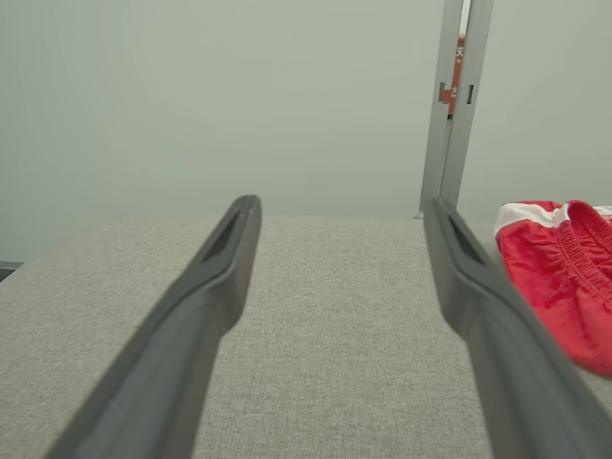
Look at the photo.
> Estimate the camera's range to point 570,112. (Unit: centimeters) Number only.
70
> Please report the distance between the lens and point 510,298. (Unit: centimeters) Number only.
8
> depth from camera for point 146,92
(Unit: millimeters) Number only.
744
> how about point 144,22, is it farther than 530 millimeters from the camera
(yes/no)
yes
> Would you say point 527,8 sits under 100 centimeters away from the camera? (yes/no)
yes
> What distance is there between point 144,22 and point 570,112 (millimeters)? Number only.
787
